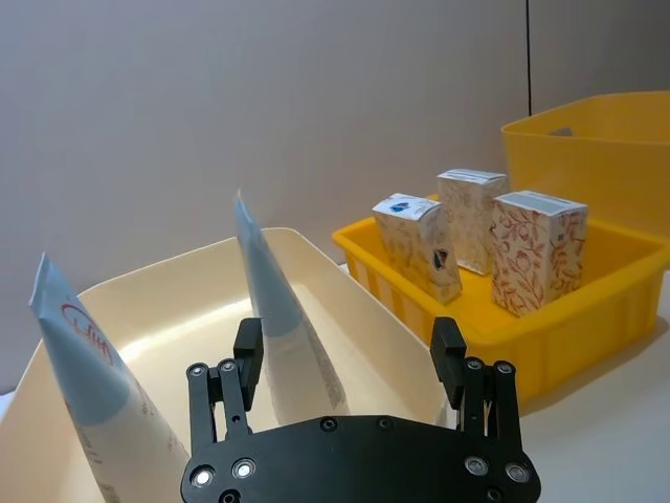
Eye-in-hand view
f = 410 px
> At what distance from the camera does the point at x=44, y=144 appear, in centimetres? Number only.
37.4
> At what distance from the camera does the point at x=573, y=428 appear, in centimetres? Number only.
25.6
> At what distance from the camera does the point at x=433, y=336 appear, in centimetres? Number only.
17.6
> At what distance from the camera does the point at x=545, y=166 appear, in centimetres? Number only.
45.4
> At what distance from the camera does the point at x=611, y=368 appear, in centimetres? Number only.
28.9
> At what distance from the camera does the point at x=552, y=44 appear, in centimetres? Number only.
55.1
